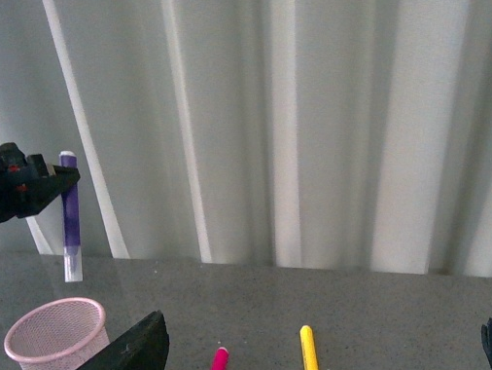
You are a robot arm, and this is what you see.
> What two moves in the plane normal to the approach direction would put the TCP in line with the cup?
I'd say 24.5 cm to the left and 21.6 cm down.
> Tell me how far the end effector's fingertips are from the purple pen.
About 38.1 cm.
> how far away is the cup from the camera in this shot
Maybe 39.6 cm.
